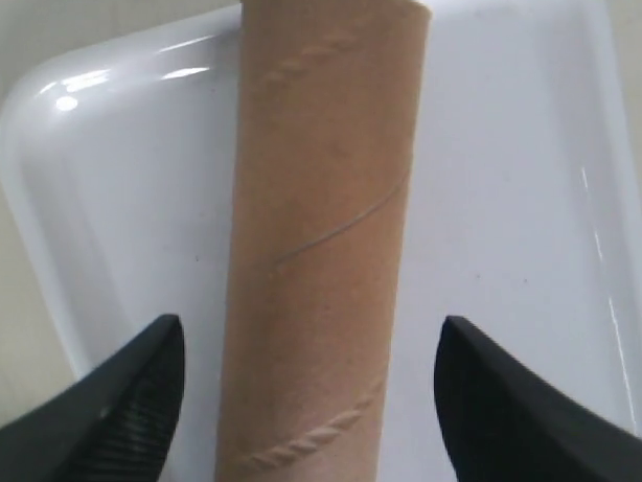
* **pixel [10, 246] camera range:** 7 inches
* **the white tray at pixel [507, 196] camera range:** 7 inches
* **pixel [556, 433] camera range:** 3 inches
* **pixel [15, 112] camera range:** 7 inches
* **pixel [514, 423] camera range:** 3 inches
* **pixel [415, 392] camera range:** 7 inches
